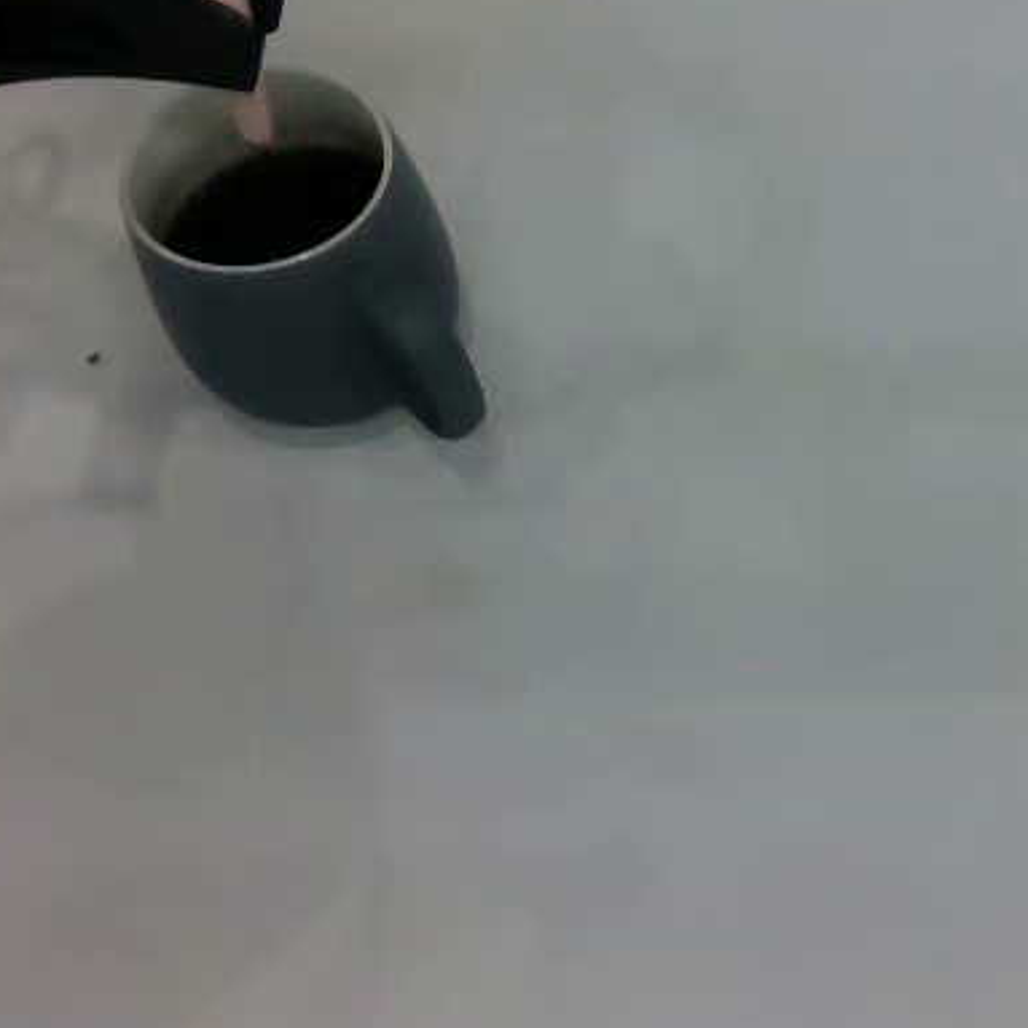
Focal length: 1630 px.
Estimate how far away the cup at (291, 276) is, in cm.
50.9
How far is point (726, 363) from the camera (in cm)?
56.1
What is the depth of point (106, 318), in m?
0.57
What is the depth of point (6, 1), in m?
0.39
